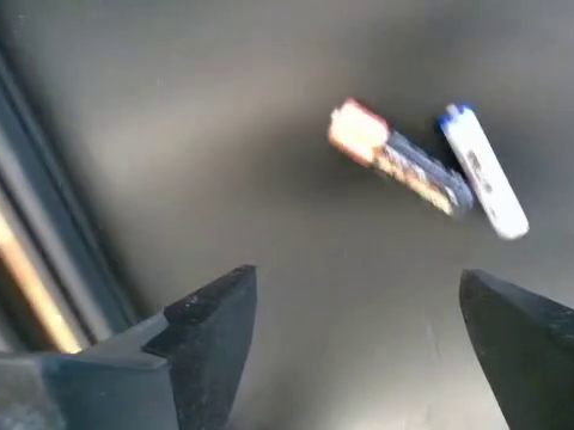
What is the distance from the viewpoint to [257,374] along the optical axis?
18.7 cm

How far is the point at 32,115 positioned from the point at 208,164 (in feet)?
0.233

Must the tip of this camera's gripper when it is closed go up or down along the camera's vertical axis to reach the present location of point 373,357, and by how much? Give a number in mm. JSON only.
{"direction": "down", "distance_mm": 44}

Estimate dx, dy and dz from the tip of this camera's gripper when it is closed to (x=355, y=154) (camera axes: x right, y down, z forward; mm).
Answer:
(6, -41, 24)

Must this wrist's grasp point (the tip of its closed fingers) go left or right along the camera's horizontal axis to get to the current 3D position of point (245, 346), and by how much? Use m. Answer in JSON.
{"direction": "left", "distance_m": 0.028}

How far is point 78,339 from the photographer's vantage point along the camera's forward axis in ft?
0.597

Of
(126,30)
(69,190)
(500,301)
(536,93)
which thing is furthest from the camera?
(69,190)

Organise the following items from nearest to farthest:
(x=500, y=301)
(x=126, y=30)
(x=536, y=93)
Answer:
(x=500, y=301)
(x=536, y=93)
(x=126, y=30)

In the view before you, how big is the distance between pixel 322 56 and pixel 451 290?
0.102m

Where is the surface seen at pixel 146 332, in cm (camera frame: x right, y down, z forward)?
(-2.4, 2.1, 6.9)

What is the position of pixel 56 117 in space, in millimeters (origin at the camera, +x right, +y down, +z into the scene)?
(-92, -39, 161)

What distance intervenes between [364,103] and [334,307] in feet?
0.278

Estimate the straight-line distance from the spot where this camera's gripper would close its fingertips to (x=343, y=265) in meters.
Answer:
0.049

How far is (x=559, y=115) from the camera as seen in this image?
121 mm

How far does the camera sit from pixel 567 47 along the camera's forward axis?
0.376 feet

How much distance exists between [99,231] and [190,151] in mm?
59

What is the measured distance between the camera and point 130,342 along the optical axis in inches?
2.59

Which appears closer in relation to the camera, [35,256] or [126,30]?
[126,30]

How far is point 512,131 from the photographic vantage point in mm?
126

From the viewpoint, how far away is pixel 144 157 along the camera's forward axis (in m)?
0.160

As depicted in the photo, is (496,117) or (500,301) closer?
(500,301)

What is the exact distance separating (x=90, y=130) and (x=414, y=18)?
12.9 cm

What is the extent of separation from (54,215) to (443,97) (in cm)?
15.6

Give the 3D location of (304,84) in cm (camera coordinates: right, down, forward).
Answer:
(0.6, -4.6, 13.6)

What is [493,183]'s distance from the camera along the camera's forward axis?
126 millimetres

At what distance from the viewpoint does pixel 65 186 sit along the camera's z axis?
165mm

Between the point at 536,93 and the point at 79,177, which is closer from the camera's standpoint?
the point at 536,93
